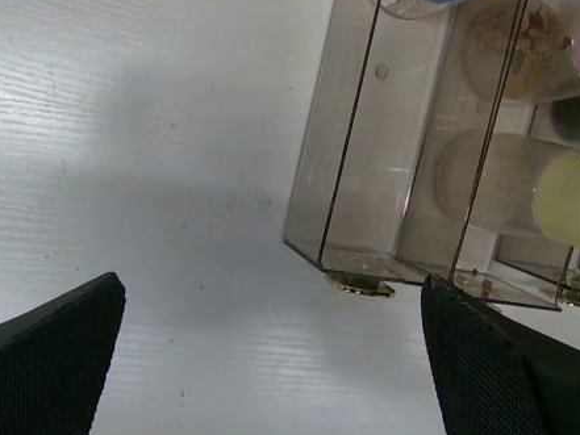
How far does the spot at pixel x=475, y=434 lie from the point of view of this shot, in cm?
10.2 cm

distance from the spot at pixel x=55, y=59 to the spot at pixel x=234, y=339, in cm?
18.1 cm

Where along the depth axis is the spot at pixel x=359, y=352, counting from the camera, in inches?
13.4 in

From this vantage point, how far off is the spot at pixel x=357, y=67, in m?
0.304 m

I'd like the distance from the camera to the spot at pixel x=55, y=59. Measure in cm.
25.4 cm

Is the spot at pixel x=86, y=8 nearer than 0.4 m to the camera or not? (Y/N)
Y

